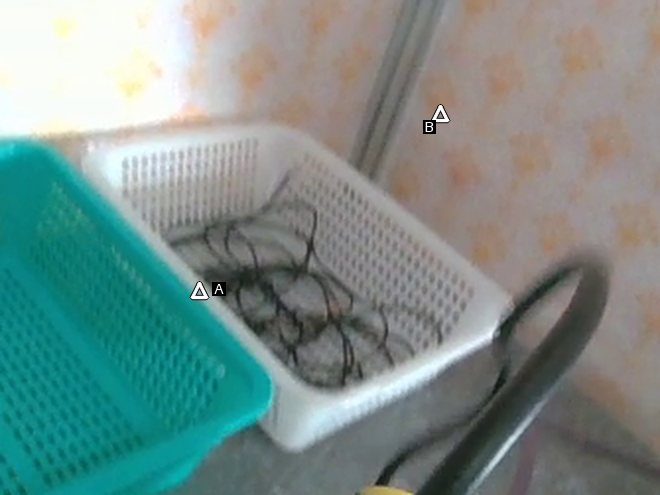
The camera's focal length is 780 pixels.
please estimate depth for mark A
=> around 58.5 centimetres
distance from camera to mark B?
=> around 93.0 centimetres
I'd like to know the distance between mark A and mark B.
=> around 45.8 centimetres
